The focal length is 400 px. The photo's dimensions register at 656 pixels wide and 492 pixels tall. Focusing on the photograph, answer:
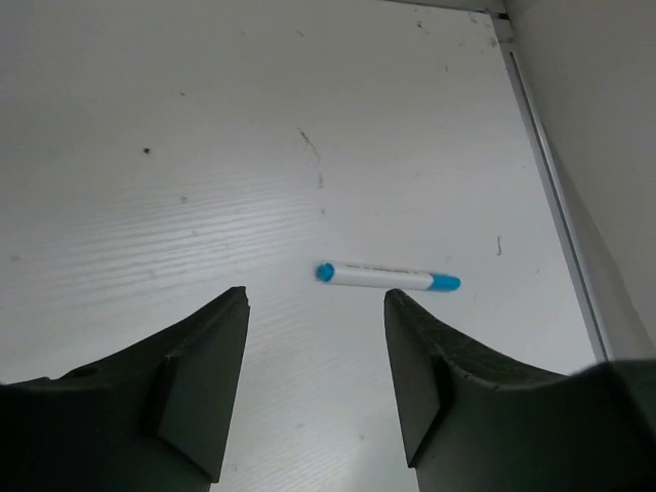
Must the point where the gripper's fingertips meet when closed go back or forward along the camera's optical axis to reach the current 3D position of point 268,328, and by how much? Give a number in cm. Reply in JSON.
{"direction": "forward", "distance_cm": 9.7}

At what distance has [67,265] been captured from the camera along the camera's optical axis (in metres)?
0.20

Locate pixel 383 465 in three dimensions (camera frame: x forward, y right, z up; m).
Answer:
(0.269, 0.036, -0.144)

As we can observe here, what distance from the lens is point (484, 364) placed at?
0.08m

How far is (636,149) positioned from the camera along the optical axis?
412 mm

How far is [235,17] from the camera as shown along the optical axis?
27.0cm

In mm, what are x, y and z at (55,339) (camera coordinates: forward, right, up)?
(194, -134, -43)

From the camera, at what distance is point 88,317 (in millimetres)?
202

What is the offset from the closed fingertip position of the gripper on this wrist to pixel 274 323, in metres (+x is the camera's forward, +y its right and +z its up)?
(0.099, -0.029, -0.028)

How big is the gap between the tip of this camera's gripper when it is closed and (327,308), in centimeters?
12.0

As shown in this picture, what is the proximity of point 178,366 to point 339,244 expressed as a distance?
0.20m

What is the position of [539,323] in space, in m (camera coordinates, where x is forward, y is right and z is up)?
(0.371, 0.195, -0.067)

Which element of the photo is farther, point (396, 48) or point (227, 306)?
point (396, 48)

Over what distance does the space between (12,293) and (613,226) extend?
533 mm

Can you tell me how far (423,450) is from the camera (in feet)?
0.29

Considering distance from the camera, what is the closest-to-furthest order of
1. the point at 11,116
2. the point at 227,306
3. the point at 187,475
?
the point at 187,475, the point at 227,306, the point at 11,116

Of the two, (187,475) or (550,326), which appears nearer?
(187,475)

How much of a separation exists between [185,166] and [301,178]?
0.250ft

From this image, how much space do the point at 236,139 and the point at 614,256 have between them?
0.43 meters

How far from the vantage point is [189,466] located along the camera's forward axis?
88mm

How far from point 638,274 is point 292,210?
40.2cm

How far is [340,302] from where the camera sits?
0.27 metres

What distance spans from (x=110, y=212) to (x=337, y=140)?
0.16 metres

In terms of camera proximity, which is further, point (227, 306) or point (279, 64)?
point (279, 64)

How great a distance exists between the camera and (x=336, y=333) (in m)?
0.27

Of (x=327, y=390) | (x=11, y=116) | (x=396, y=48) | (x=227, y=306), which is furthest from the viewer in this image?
(x=396, y=48)

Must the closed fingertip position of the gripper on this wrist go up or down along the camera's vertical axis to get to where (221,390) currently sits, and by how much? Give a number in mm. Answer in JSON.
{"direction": "down", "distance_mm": 23}
